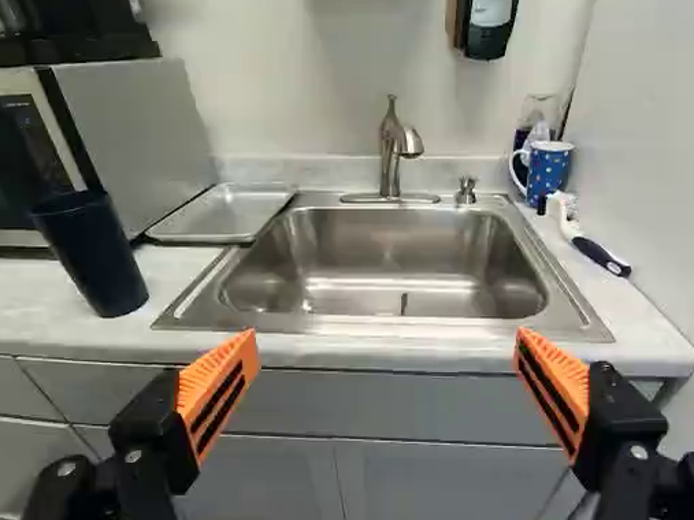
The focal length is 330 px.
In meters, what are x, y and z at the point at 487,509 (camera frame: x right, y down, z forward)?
(0.247, 0.439, 0.539)

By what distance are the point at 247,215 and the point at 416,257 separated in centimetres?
40.3

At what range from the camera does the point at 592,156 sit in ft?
1.895

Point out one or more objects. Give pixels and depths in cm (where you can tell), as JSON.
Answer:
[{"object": "counter", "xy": [15, 318], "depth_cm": 50.3}, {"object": "blue dotted mug", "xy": [548, 170], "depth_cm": 64.1}, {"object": "faucet", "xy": [397, 151]}, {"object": "shallow metal tray", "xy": [223, 211], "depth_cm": 79.0}, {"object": "steel sink", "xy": [371, 242], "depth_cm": 79.1}]

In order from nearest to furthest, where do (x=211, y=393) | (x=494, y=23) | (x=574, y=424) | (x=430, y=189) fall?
(x=574, y=424) → (x=211, y=393) → (x=494, y=23) → (x=430, y=189)

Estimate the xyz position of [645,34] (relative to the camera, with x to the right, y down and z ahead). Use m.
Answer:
(0.451, -0.342, 0.439)

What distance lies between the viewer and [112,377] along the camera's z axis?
1.550ft

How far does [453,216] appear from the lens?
2.389 ft

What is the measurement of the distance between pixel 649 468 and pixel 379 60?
0.832m

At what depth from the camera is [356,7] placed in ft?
2.284

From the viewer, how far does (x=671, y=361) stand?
33.6cm

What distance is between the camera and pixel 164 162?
2.348ft

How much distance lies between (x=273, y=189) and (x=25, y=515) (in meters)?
0.827

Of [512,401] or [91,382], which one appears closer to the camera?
[512,401]

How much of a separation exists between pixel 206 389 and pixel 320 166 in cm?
78.0

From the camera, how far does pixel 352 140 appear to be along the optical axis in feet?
2.758

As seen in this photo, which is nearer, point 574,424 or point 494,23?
point 574,424

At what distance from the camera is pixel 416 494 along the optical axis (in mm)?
528
